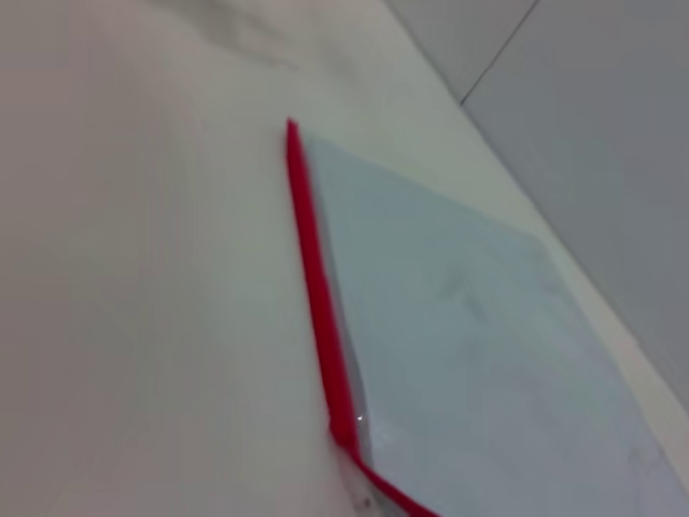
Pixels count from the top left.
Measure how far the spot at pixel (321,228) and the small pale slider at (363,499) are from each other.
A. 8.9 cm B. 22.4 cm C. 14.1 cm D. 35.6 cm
C
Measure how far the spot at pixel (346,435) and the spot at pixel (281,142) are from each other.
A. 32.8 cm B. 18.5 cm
B
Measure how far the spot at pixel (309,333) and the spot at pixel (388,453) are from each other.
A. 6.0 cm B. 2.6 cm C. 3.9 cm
A
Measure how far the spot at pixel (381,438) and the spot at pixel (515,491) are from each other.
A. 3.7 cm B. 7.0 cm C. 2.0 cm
B
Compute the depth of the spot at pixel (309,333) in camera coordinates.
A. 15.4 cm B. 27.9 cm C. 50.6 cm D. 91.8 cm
B
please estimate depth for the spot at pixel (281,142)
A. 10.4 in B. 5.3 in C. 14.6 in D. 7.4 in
C
